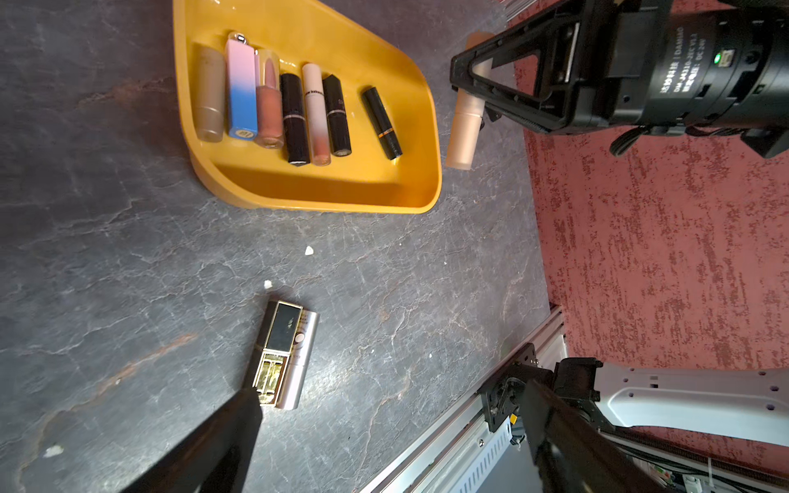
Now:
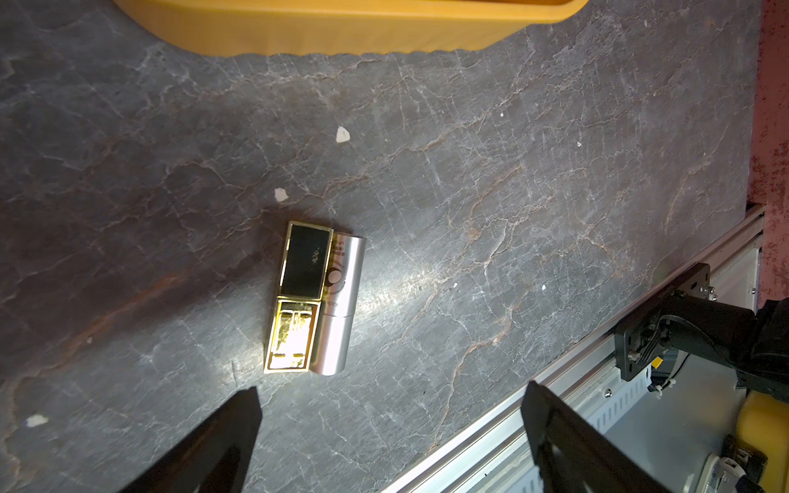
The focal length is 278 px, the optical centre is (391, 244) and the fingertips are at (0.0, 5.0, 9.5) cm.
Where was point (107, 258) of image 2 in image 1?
[148, 321]
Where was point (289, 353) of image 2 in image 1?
[264, 392]
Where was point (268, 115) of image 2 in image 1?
[268, 237]
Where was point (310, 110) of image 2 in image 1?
[292, 236]
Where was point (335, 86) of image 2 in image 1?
[308, 224]
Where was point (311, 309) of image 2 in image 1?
[283, 359]
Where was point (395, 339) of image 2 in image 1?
[330, 391]
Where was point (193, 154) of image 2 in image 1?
[220, 257]
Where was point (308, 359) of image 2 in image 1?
[276, 397]
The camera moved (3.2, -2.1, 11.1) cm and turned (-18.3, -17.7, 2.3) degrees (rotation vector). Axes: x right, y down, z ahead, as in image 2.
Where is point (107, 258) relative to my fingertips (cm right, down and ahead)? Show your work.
In image 1: (148, 321)
Lens distortion: small
Corrected for the turn = (148, 321) rotated by (18.3, 17.7, -2.3) degrees = (277, 231)
Disparity in x = 277 - 107 = 170 px
Pixels from centre = 277 - 391 = -114 px
Depth = (focal length * move right - pixels from centre * move ahead) / disparity = (278 * 3.2 - (-114) * 11.1) / 170 = (889.6 - (-1265.4)) / 170 = 2155 / 170 = 12.7 cm
Right of the camera = (x - centre x) * depth / focal length = (107 - 391) * 12.7 / 278 = -13.0 cm
Down from the camera = (y - centre y) * depth / focal length = (258 - 244) * 12.7 / 278 = 0.6 cm
From the fingertips = (right, down, depth) - fingertips = (-13.0, 0.6, 12.7) - (0.0, 5.0, 9.5) = (-13.0, -4.4, 3.2) cm
Is that point where the fingertips would close? no
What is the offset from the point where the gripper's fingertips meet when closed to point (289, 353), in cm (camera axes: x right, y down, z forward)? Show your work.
In image 1: (264, 392)
Lens distortion: small
Corrected for the turn = (264, 392) rotated by (18.3, 17.7, -2.3) degrees = (369, 287)
Disparity in x = 369 - 289 = 80 px
Pixels from centre = 369 - 391 = -22 px
Depth = (focal length * move right - pixels from centre * move ahead) / disparity = (278 * 3.2 - (-22) * 11.1) / 80 = (889.6 - (-244.2)) / 80 = 1133.8 / 80 = 14.2 cm
Right of the camera ~ -5.2 cm
Down from the camera ~ 5.2 cm
From the fingertips = (right, down, depth) - fingertips = (-5.2, 5.2, 14.2) - (0.0, 5.0, 9.5) = (-5.2, 0.2, 4.7) cm
Is that point where the fingertips would close? no
